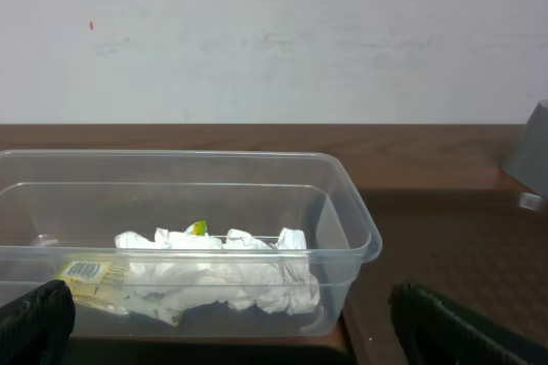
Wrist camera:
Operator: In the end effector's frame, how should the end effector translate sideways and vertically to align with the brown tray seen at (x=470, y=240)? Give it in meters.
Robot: Right: 0.255 meters / down: 0.141 meters
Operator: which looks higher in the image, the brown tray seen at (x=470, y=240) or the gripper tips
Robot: The brown tray seen at (x=470, y=240)
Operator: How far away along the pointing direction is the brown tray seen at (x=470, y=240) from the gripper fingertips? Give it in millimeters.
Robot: 219 millimeters
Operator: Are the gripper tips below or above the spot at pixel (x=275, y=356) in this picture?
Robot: Above
